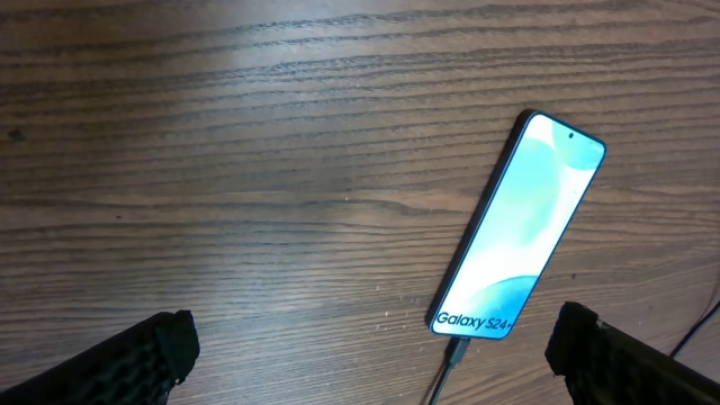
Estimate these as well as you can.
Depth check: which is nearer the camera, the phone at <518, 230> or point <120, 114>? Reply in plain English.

It looks like point <120, 114> is nearer.

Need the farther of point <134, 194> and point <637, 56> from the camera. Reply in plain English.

Probably point <637, 56>.

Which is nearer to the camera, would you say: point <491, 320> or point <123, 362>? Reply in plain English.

Point <123, 362> is in front.

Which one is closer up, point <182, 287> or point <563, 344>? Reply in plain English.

Point <563, 344>.

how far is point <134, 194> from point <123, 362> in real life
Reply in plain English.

Best guess: 11.0 cm.

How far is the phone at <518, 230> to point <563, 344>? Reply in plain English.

Estimated: 16.0 cm.

